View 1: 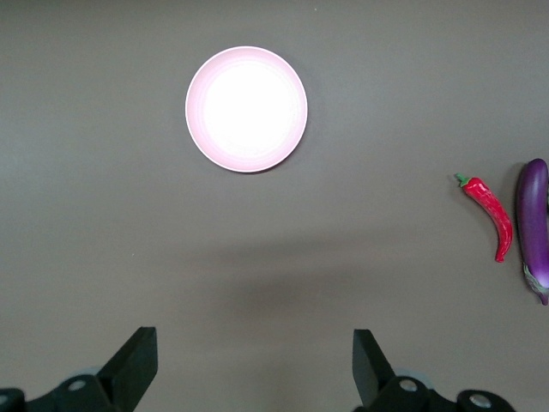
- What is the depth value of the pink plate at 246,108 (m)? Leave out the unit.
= 0.546
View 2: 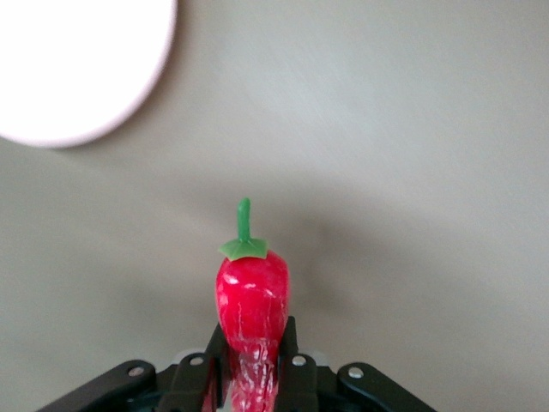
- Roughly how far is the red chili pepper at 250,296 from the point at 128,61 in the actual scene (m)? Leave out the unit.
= 0.194
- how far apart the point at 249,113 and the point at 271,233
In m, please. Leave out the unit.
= 0.087
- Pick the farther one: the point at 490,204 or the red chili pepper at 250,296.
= point at 490,204
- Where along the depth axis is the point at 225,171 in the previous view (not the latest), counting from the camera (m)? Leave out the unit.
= 0.568
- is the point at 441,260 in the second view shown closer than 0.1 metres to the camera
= nope
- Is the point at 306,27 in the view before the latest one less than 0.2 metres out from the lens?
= nope
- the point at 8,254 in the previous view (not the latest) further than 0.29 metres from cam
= yep
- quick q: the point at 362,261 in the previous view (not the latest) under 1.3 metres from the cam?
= yep
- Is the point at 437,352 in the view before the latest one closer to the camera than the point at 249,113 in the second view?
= nope
